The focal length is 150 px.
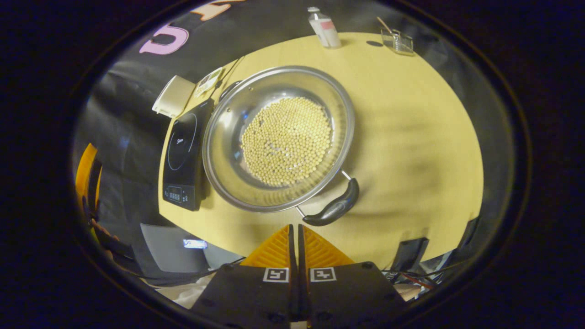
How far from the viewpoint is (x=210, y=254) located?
0.866 meters

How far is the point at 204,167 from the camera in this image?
244 millimetres

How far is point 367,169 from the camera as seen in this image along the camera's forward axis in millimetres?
204

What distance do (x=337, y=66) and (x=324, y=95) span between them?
14.8 cm

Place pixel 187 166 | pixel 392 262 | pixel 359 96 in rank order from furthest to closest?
pixel 187 166 → pixel 359 96 → pixel 392 262

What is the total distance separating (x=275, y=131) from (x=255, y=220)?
20.2 cm

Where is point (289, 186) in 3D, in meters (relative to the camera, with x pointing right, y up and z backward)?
(-0.006, -0.034, -0.237)

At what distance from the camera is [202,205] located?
34.2 cm

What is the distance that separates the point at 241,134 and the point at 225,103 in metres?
0.087

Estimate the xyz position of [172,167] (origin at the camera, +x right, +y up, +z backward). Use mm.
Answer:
(-384, 4, -349)

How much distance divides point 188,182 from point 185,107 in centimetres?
51.1

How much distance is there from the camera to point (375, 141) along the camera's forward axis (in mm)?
205

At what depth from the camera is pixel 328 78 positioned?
181 mm

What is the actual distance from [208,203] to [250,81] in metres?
0.349

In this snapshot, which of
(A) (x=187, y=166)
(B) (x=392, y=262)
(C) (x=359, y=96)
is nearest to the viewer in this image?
(B) (x=392, y=262)

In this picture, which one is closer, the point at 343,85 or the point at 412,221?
the point at 412,221

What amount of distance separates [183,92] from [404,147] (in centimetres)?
86.3

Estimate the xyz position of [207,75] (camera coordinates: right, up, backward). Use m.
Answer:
(-0.423, 0.519, -0.490)

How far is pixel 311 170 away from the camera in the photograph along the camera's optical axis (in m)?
0.232

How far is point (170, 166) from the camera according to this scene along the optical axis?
0.355 metres

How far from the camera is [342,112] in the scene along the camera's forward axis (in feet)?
0.605

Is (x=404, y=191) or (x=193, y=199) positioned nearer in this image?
(x=404, y=191)

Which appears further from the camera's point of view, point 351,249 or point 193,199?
point 193,199
